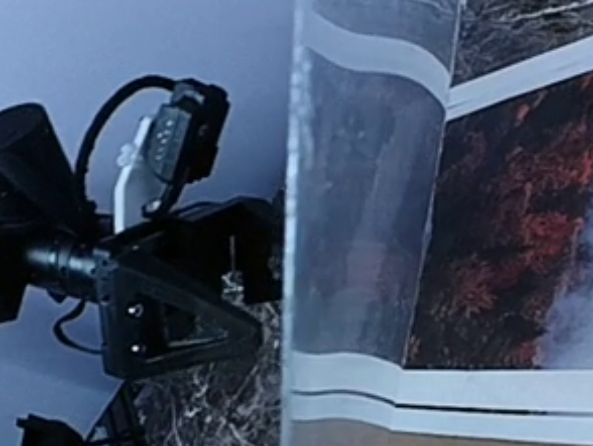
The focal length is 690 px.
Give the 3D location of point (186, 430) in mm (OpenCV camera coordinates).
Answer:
(-110, 207, 664)

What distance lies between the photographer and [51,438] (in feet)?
1.948

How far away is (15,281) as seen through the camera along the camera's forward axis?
1.371 feet

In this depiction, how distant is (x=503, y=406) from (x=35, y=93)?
57.2cm

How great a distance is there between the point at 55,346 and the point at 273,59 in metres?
0.430

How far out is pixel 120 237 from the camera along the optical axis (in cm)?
36.3

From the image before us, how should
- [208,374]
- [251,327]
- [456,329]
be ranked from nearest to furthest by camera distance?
[251,327] → [456,329] → [208,374]

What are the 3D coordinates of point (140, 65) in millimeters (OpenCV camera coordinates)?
(-172, -176, 743)

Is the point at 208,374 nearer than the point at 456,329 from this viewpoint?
No

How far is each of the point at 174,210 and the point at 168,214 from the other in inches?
0.40

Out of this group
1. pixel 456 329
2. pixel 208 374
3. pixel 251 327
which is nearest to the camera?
pixel 251 327

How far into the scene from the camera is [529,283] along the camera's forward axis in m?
0.427

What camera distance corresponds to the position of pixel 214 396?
659 millimetres

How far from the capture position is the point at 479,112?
1.856ft

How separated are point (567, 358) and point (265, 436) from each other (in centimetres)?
28.4

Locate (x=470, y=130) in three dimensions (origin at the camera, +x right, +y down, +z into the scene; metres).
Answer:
(0.145, -0.078, 0.561)

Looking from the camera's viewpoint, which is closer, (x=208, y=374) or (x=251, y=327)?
(x=251, y=327)

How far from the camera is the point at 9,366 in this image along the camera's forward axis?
30.52 inches

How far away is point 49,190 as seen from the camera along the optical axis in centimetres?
38.7

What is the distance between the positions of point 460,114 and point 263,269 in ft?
0.856

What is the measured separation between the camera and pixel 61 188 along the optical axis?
39.3 cm

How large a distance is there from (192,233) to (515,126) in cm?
27.8

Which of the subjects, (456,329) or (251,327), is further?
(456,329)
